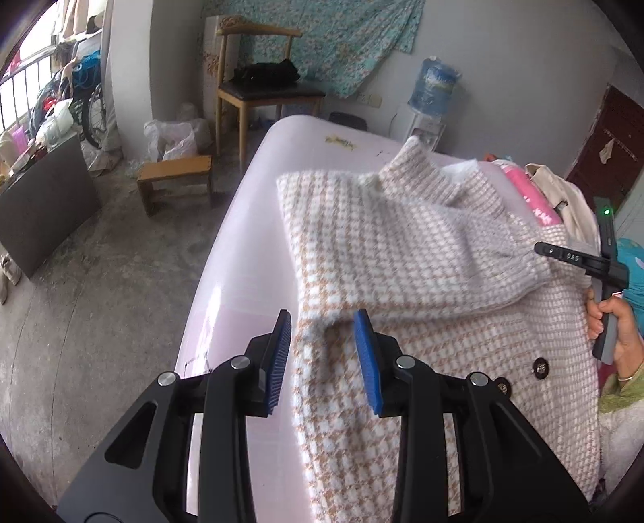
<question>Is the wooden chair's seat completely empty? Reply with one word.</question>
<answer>No</answer>
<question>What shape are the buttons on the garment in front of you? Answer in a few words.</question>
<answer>Round</answer>
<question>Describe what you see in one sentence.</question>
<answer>A tan-and-white checked garment with dark buttons lies partly folded on a pale pink surface in front of your black gripper, while a person's hand holds a black device at the right and a wooden chair, a low stool and a water jug stand in the room behind.</answer>
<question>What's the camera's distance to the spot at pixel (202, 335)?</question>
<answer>approx. 17.9 centimeters</answer>
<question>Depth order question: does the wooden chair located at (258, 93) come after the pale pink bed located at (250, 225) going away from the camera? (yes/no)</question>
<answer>yes</answer>
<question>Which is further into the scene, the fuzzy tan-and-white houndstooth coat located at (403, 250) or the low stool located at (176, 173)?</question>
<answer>the low stool</answer>
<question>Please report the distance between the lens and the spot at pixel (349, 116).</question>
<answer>approx. 141.1 centimeters</answer>
